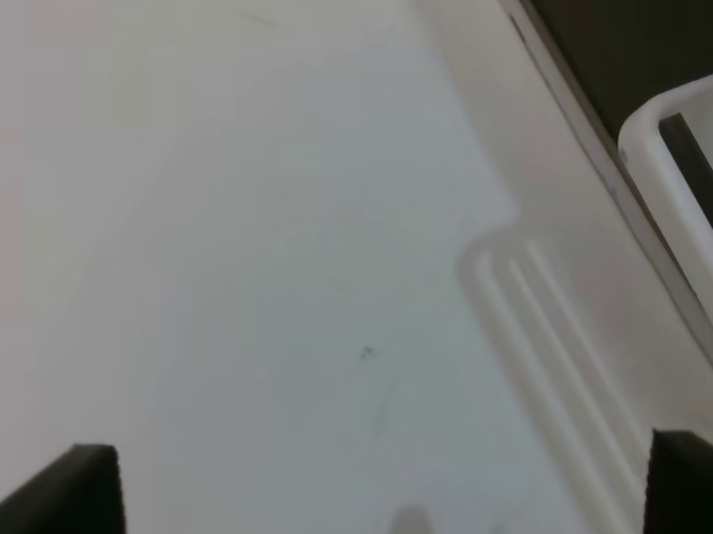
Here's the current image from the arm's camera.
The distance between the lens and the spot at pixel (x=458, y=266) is 8.9 inches.
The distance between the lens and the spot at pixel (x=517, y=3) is 9.8 inches.
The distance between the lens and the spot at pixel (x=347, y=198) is 9.0 inches.
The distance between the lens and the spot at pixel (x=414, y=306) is 8.7 inches.
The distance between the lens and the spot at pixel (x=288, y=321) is 8.4 inches.
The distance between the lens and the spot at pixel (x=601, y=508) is 8.3 inches.
